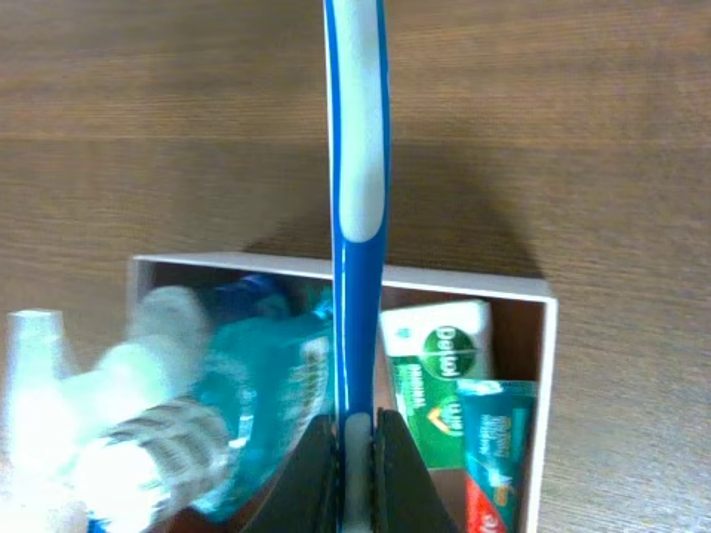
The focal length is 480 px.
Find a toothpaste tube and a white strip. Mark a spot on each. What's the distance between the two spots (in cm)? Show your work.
Toothpaste tube: pixel (437, 335), depth ≈ 24.4 cm
White strip: pixel (351, 37), depth ≈ 7.6 cm
Difference in the image plane ≈ 8.6 cm
Depth difference = 24.4 − 7.6 = 16.8 cm
Straight-line distance = √(difference in the image plane² + depth difference²) = √(8.6² + 16.8²) = 18.9 cm
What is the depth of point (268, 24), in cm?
30.7
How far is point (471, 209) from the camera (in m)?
0.266
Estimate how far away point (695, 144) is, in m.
0.228
